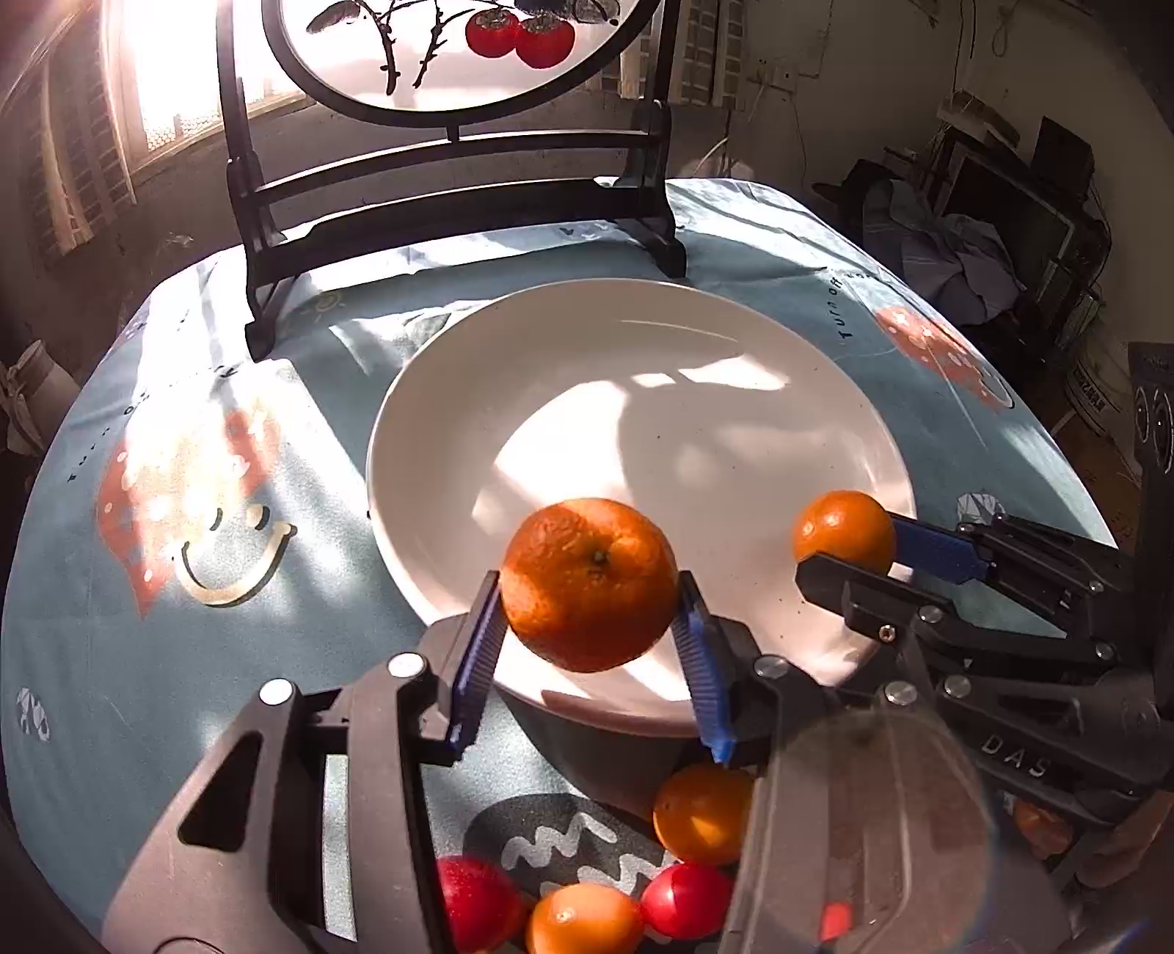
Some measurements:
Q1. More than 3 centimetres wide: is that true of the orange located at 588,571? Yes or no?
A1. yes

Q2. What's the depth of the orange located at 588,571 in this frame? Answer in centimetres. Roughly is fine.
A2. 10 centimetres

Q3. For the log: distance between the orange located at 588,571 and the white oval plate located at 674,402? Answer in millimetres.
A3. 165 millimetres

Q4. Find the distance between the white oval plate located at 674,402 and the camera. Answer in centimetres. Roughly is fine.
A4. 24 centimetres

